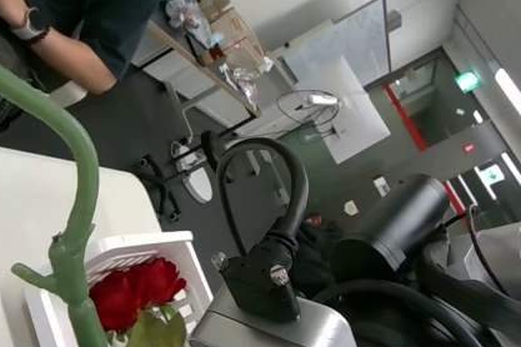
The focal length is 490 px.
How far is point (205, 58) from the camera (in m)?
2.376
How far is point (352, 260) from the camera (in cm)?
24.5
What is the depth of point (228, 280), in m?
0.132
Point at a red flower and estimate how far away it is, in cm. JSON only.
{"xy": [118, 300], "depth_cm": 60.7}
